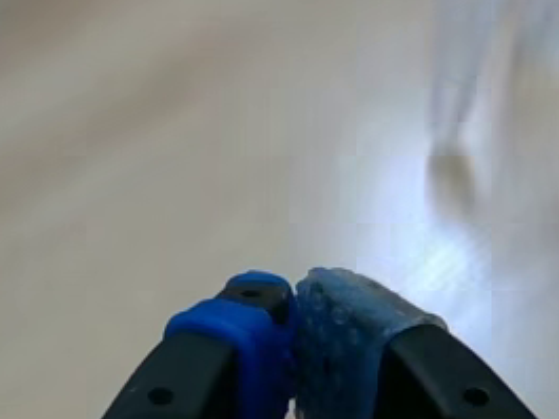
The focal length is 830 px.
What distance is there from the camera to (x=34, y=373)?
1.052ft

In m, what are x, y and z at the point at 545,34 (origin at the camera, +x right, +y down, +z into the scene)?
(0.125, -0.082, 0.407)

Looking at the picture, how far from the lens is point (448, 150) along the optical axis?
0.370 metres

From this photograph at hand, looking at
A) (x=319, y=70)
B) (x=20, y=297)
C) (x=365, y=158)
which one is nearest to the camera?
(x=20, y=297)

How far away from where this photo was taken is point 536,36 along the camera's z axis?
408 millimetres

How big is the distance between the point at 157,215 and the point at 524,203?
15.5 centimetres

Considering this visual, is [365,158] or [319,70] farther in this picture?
[319,70]

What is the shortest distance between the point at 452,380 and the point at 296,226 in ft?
0.896

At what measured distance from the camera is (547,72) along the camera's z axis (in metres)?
0.392

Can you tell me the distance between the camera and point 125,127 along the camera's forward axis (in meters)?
0.407

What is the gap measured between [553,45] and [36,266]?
0.849 feet

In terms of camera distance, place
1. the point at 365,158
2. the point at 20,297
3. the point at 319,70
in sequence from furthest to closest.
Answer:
the point at 319,70
the point at 365,158
the point at 20,297

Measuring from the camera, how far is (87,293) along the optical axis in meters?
0.344

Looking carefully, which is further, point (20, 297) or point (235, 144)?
point (235, 144)

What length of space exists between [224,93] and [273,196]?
0.245ft

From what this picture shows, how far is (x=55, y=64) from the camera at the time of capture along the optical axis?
0.447m

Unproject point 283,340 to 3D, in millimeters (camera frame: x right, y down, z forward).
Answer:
(0, 16, 103)

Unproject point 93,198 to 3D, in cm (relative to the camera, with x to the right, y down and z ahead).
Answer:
(-8.6, -0.5, 37.9)

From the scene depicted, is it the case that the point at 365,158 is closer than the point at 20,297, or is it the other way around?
the point at 20,297

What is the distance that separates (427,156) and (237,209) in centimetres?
8.6

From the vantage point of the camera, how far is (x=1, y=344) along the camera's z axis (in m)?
0.332

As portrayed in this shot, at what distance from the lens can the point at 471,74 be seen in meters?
0.390

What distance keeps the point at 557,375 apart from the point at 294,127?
16.5cm
